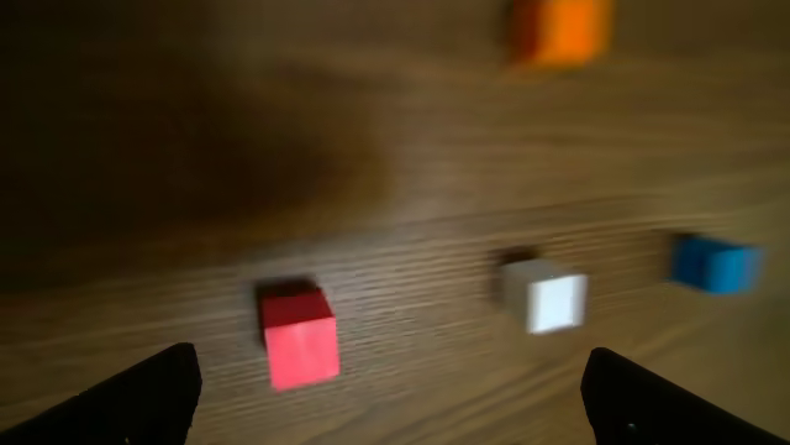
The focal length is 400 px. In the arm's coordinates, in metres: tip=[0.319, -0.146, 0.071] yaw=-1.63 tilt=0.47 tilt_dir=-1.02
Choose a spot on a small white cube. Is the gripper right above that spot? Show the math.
Small white cube: pixel (544, 294)
Where the gripper would land: (326, 272)
Offset right in the image ≈ 0.092 m
Offset up in the image ≈ -0.012 m
Image right, in the arm's axes = (cos(yaw), sin(yaw)) = (cos(-1.63), sin(-1.63)) = (-0.059, -0.998)
Image up, in the arm's axes = (-sin(yaw), cos(yaw)) = (0.998, -0.059)
Move = offset right * image right + offset up * image up = 0.092 * (-0.059, -0.998) + (-0.012) * (0.998, -0.059) = (-0.017, -0.091) m
Goal = tip + move = (0.319, -0.146) + (-0.017, -0.091) = (0.302, -0.237) m
Distance to move = sqrt((-0.017)^2 + (-0.091)^2) = 0.093 m
Lined up (within 0.02 m)? 0.093 >= 0.02, so no
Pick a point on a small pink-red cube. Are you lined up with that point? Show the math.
Small pink-red cube: pixel (299, 336)
Where the gripper would land: (326, 272)
Offset right in the image ≈ -0.015 m
Offset up in the image ≈ -0.014 m
Image right, in the arm's axes = (cos(yaw), sin(yaw)) = (cos(-1.63), sin(-1.63)) = (-0.059, -0.998)
Image up, in the arm's axes = (-sin(yaw), cos(yaw)) = (0.998, -0.059)
Move = offset right * image right + offset up * image up = -0.015 * (-0.059, -0.998) + (-0.014) * (0.998, -0.059) = (-0.013, 0.016) m
Goal = tip + move = (0.319, -0.146) + (-0.013, 0.016) = (0.306, -0.130) m
Distance to move = sqrt((-0.013)^2 + 0.016^2) = 0.021 m
Lined up (within 0.02 m)? 0.021 >= 0.02, so no
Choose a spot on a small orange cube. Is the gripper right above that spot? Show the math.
Small orange cube: pixel (562, 29)
Where the gripper would land: (326, 272)
Offset right in the image ≈ 0.089 m
Offset up in the image ≈ 0.097 m
Image right, in the arm's axes = (cos(yaw), sin(yaw)) = (cos(-1.63), sin(-1.63)) = (-0.059, -0.998)
Image up, in the arm's axes = (-sin(yaw), cos(yaw)) = (0.998, -0.059)
Move = offset right * image right + offset up * image up = 0.089 * (-0.059, -0.998) + 0.097 * (0.998, -0.059) = (0.092, -0.095) m
Goal = tip + move = (0.319, -0.146) + (0.092, -0.095) = (0.411, -0.241) m
Distance to move = sqrt(0.092^2 + (-0.095)^2) = 0.132 m
Lined up (within 0.02 m)? 0.132 >= 0.02, so no
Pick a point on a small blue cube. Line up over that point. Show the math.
Small blue cube: pixel (714, 262)
Where the gripper would land: (326, 272)
Offset right in the image ≈ 0.213 m
Offset up in the image ≈ -0.010 m (measured parallel to the ground, though from here the point appears above the landing spot)
Image right, in the arm's axes = (cos(yaw), sin(yaw)) = (cos(-1.63), sin(-1.63)) = (-0.059, -0.998)
Image up, in the arm's axes = (-sin(yaw), cos(yaw)) = (0.998, -0.059)
Move = offset right * image right + offset up * image up = 0.213 * (-0.059, -0.998) + (-0.010) * (0.998, -0.059) = (-0.023, -0.212) m
Goal = tip + move = (0.319, -0.146) + (-0.023, -0.212) = (0.296, -0.358) m
Distance to move = sqrt((-0.023)^2 + (-0.212)^2) = 0.213 m
Already lined up (within 0.02 m)? 0.213 >= 0.02, so no
